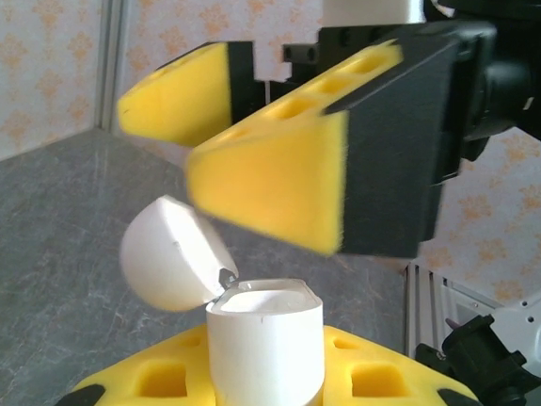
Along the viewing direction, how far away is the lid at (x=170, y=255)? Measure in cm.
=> I'd say 5.9 cm.
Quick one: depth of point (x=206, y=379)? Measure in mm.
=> Maybe 63 mm.
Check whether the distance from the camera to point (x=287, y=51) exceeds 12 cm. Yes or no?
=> Yes.
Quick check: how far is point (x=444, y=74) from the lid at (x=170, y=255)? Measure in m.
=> It comes to 0.073 m.
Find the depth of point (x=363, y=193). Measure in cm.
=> Around 8.7 cm.
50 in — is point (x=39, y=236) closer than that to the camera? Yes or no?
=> Yes.
